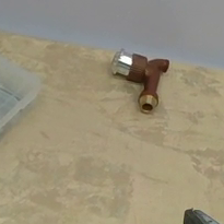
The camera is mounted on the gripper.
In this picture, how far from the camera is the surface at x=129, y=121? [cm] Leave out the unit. 64.1
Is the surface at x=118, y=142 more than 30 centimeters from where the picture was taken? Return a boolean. true
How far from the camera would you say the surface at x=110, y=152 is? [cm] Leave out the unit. 59.7
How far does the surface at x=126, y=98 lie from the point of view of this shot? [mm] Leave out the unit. 671
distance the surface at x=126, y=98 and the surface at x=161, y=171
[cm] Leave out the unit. 12.7
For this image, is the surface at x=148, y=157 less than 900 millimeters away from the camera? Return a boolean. true
